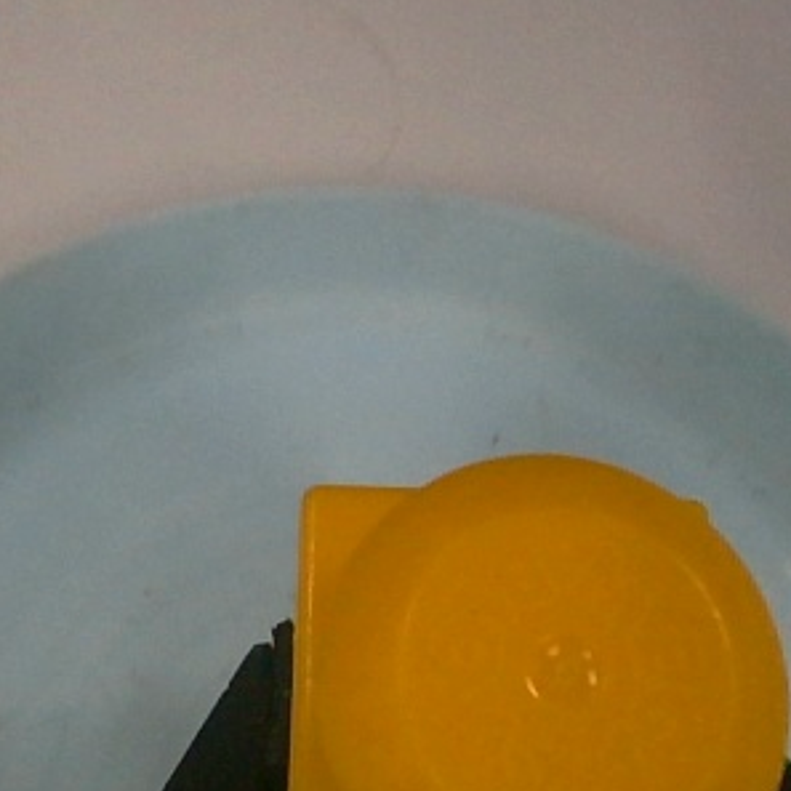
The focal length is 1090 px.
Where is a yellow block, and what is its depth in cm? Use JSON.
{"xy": [539, 760], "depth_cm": 6.4}
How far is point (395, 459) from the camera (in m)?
0.162
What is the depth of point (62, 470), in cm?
15.4
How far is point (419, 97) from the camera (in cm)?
19.6
